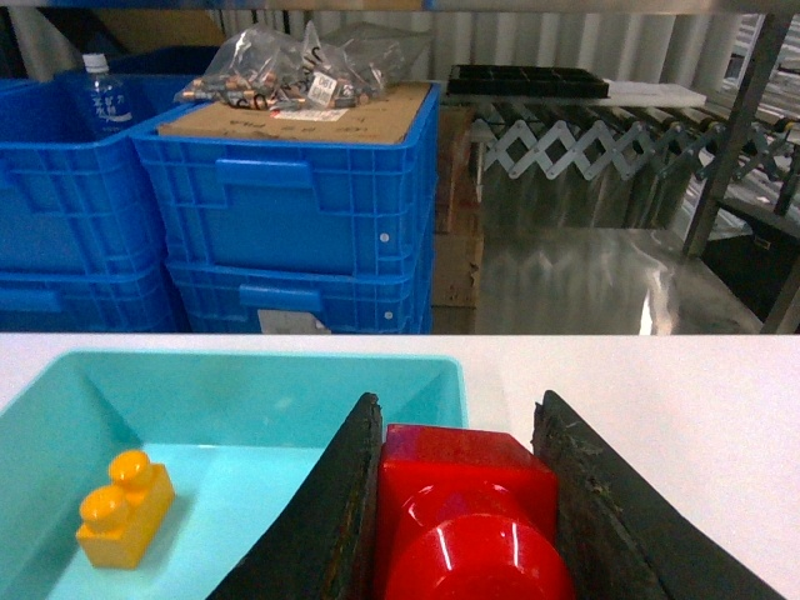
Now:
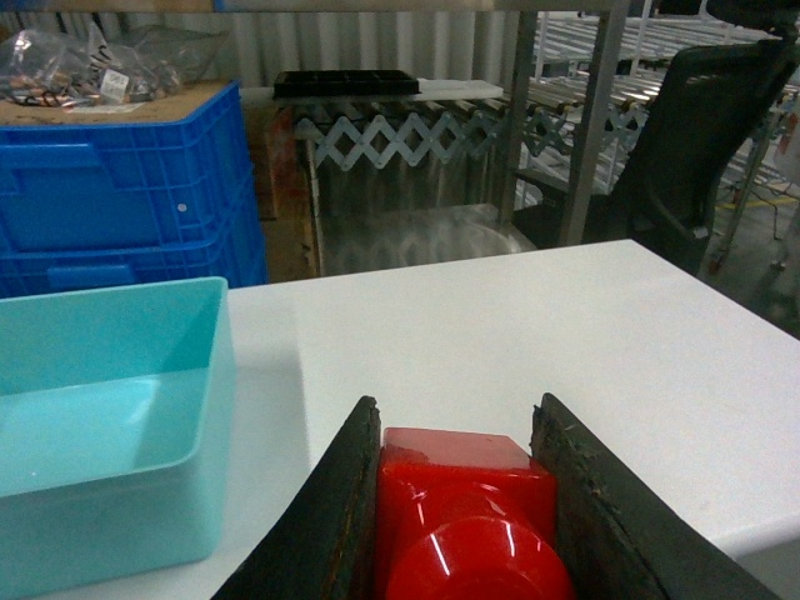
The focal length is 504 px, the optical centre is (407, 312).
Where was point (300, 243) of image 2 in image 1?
[469, 261]
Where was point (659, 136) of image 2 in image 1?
out of view
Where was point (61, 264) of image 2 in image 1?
[253, 281]
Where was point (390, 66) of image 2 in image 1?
[570, 62]
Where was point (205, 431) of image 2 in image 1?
out of view
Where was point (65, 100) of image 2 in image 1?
[273, 103]
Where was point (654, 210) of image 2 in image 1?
out of view
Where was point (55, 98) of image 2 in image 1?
[265, 101]
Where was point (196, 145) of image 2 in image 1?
[411, 170]
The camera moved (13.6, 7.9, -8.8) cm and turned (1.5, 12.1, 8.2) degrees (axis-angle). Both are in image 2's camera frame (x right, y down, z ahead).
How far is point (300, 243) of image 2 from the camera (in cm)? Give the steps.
Same point in image 1: (469, 261)
Lens distortion: small
Corrected for the turn = (469, 261) rotated by (-1.5, -12.1, -8.2) degrees = (356, 274)
Parallax in x = 356 − 300 = 56 px
Pixels from centre = 356 − 407 = -51 px
Depth = (focal length × move right − pixels from centre × move ahead) / parallax = (504 × 13.6 − (-51) × (-8.8)) / 56 = (6854.4 − 448.8) / 56 = 6405.6 / 56 = 114.4 cm
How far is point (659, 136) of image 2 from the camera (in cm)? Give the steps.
Same point in image 1: out of view, so can't triangulate
Depth ≈ 113.7 cm
